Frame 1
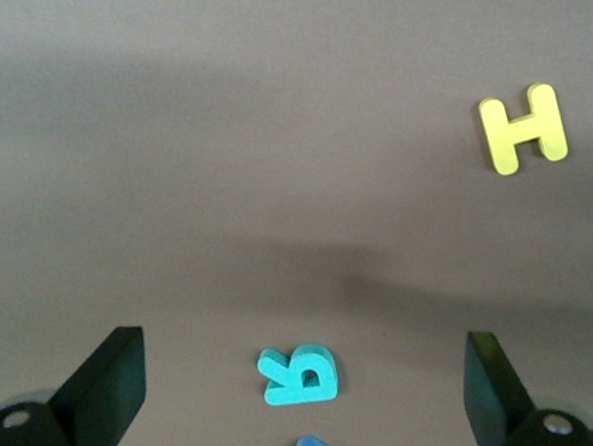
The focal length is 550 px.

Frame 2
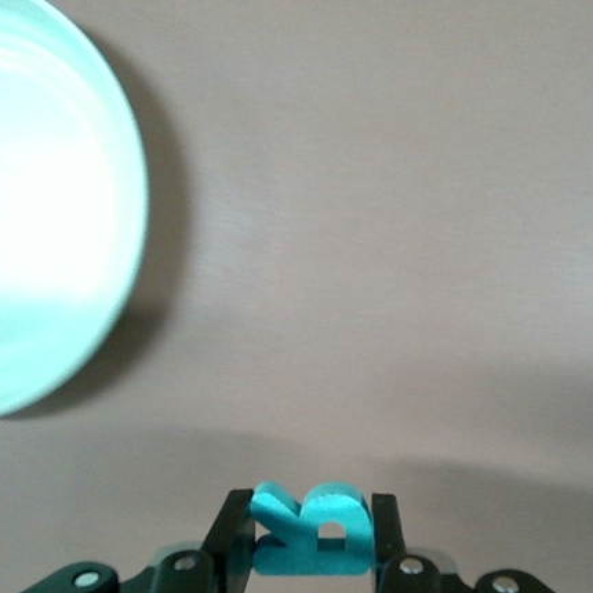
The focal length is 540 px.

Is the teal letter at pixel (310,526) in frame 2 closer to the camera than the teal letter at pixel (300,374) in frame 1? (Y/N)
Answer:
Y
